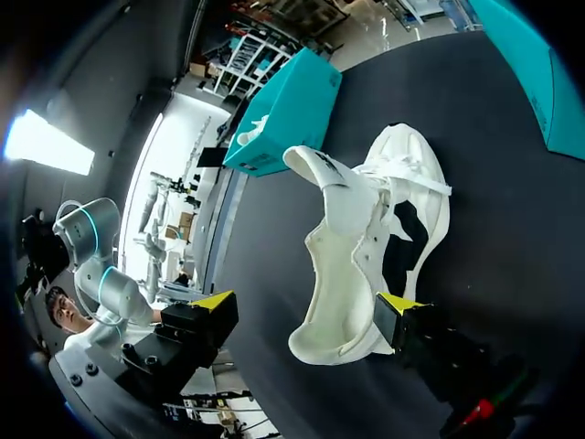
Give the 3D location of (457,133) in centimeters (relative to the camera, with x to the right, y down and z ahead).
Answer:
(19.7, -11.9, 17.2)

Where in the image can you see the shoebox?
(534, 73)

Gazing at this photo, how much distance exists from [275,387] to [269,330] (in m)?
0.146

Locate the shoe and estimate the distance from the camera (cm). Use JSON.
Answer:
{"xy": [366, 238], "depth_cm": 14.0}

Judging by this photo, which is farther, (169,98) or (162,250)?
(169,98)

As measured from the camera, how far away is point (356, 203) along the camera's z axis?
124 mm

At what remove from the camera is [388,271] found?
0.500ft

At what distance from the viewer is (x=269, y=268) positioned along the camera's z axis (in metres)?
0.451

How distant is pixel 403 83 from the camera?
253 millimetres

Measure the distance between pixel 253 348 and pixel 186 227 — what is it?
13.933ft

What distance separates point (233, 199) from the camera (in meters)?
0.885

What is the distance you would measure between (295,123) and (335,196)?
0.315m

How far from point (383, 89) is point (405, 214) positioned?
0.983ft

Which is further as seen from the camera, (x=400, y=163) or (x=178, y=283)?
(x=178, y=283)

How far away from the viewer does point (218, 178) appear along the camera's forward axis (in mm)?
1532

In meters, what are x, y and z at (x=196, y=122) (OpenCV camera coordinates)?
(-2.673, -2.485, 3.580)

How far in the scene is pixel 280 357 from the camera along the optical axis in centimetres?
33.5

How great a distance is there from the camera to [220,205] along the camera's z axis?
1.158 meters

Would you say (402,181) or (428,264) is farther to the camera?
(428,264)

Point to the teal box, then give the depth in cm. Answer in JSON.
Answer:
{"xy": [283, 113], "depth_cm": 33.6}
